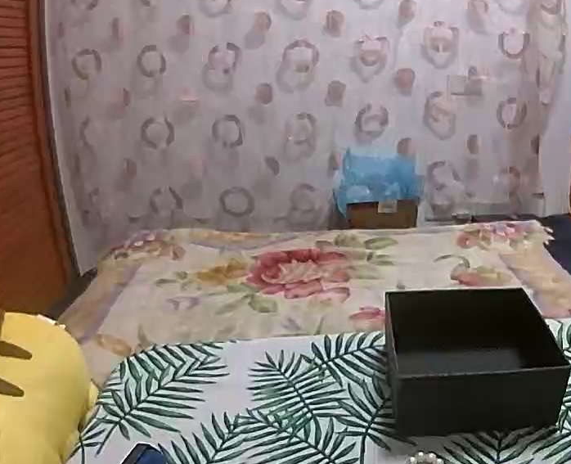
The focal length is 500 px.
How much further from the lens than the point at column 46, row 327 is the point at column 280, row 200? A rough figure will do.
159 centimetres.
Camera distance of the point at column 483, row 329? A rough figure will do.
42 centimetres.
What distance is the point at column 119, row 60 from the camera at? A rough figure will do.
209 centimetres.
